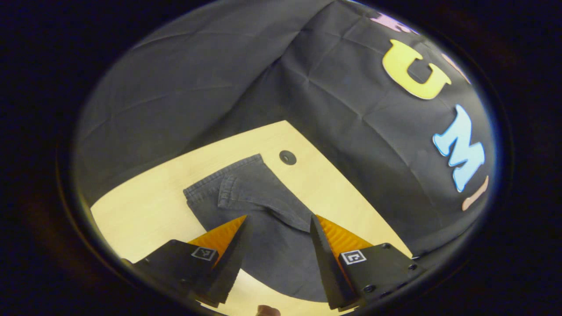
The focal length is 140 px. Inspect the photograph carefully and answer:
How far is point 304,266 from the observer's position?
8.79 inches

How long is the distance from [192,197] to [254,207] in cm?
14.0

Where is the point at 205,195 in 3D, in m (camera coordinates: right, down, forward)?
(-0.165, 0.084, 0.266)

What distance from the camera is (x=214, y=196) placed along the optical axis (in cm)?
27.3

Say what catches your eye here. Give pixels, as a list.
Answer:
- jeans [259,219]
- cuffs [221,182]

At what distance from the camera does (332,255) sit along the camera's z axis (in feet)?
0.21

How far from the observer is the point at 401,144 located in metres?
0.35

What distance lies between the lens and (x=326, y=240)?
85mm

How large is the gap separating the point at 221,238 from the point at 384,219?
2.223ft

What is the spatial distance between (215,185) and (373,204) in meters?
0.60

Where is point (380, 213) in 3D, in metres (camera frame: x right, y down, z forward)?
(0.441, 0.266, 0.474)

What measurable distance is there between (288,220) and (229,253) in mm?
237

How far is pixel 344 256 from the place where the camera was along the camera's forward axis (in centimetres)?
5.4

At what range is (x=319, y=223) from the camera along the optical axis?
0.12m

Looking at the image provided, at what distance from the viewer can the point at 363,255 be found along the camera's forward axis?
51mm
